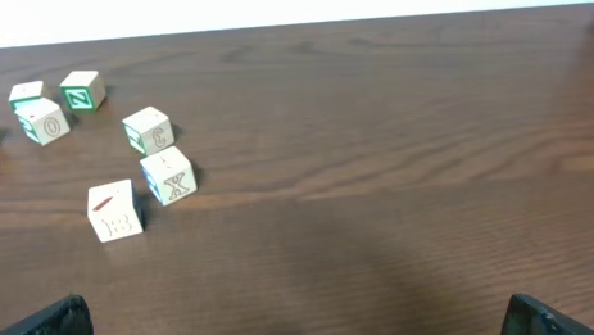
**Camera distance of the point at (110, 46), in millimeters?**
Approximately 545 mm.

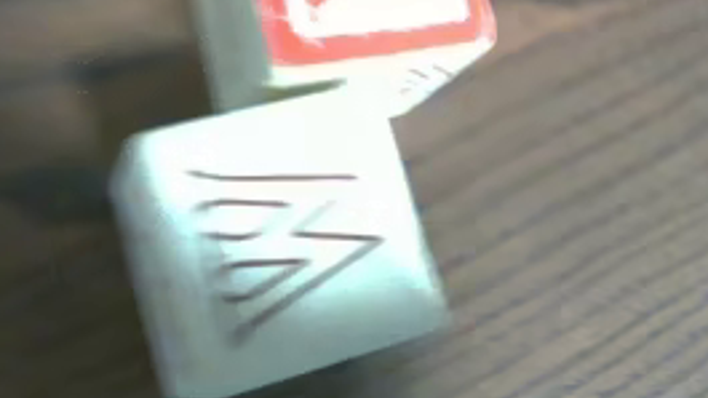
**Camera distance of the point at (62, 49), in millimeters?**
Approximately 124 mm.

